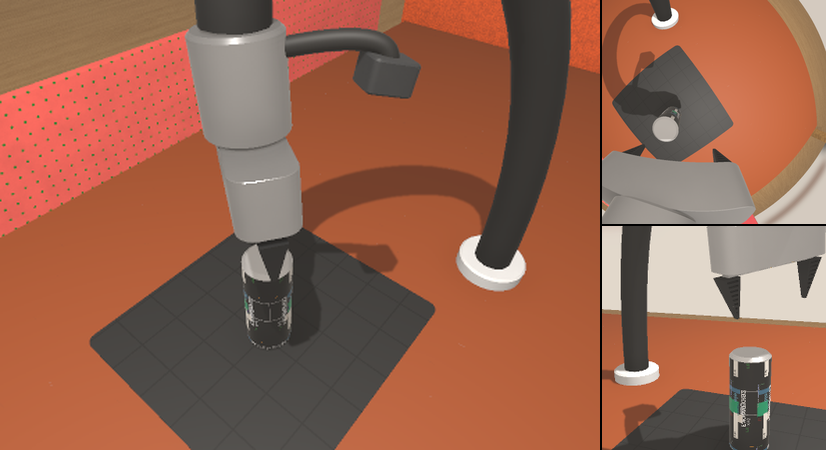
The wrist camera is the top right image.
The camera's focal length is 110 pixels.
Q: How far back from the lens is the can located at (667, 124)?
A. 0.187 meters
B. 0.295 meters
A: A
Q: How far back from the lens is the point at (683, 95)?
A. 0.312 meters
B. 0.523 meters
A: A
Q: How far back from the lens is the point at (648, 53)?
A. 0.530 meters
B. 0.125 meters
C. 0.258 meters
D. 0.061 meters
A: C
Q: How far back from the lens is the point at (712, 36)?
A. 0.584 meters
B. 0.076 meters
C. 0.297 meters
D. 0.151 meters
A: C
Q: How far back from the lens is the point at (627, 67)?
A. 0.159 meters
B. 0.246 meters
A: B
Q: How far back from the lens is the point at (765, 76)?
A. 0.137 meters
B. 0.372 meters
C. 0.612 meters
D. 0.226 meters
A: B
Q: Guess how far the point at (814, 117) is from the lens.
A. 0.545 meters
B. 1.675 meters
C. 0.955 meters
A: A
